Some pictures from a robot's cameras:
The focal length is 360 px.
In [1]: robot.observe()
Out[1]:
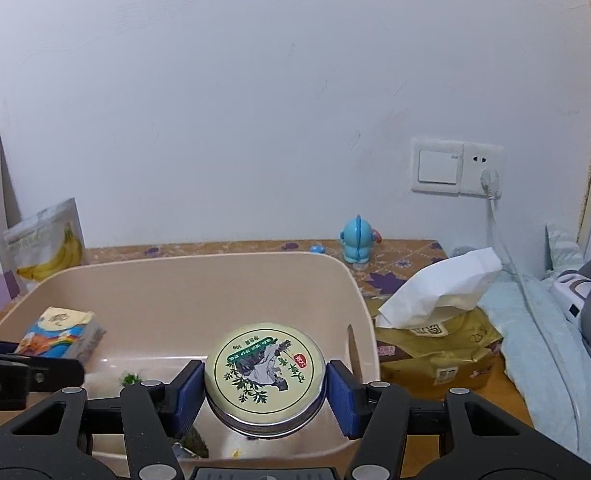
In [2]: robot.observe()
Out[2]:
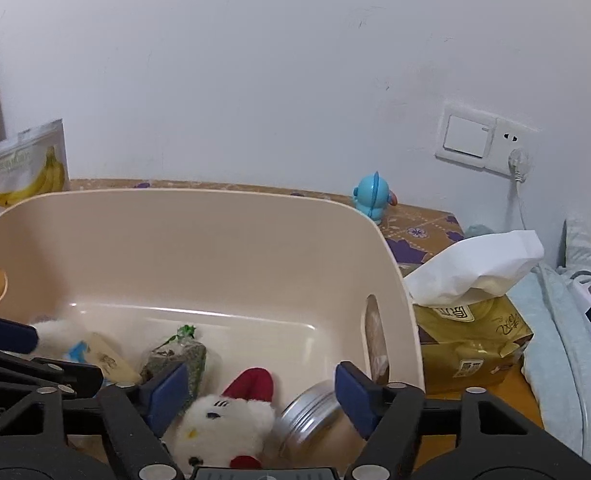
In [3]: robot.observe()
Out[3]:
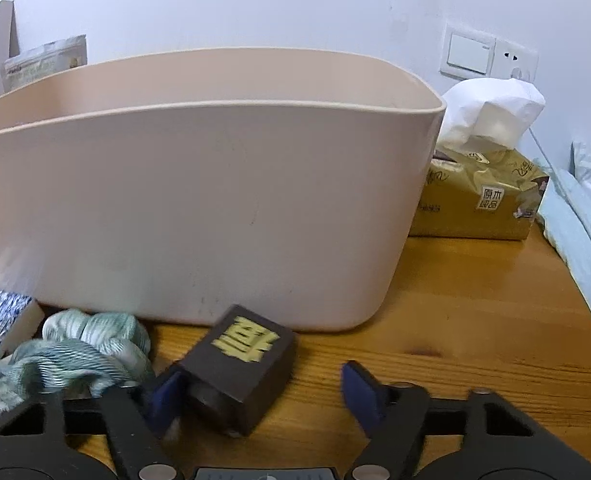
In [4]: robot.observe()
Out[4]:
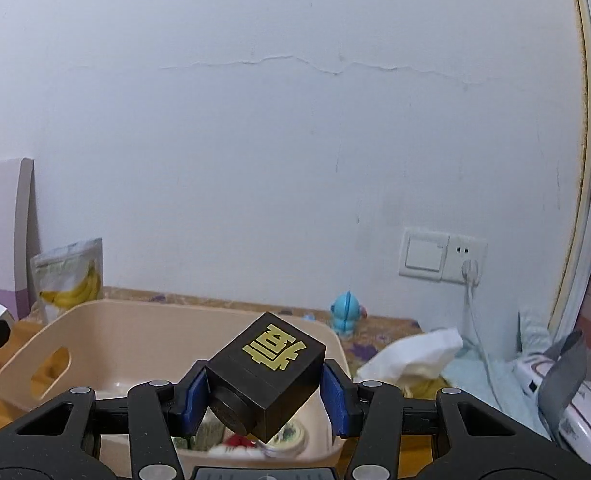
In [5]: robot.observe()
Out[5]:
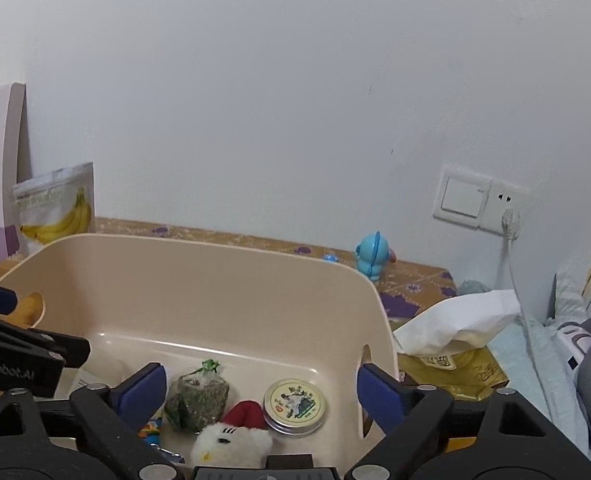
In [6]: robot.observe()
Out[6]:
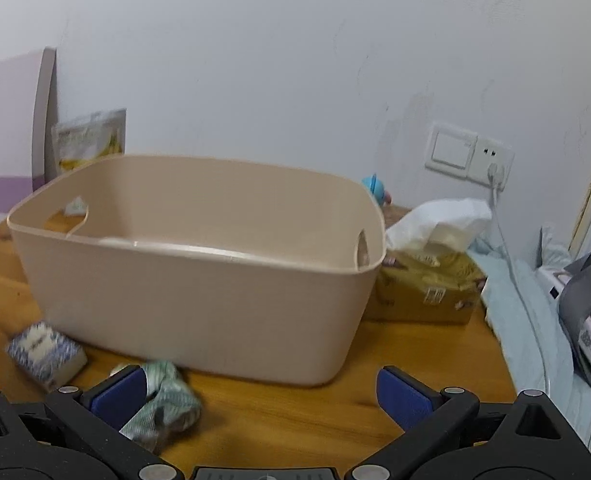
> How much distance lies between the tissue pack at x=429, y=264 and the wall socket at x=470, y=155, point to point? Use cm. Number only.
36.5
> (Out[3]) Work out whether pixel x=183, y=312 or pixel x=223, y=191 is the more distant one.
pixel x=183, y=312
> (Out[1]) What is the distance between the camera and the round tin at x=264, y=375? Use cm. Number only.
12.4
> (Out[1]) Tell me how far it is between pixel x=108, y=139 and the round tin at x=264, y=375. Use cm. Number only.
58.3
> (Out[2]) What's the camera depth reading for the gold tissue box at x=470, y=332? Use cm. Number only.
24.4
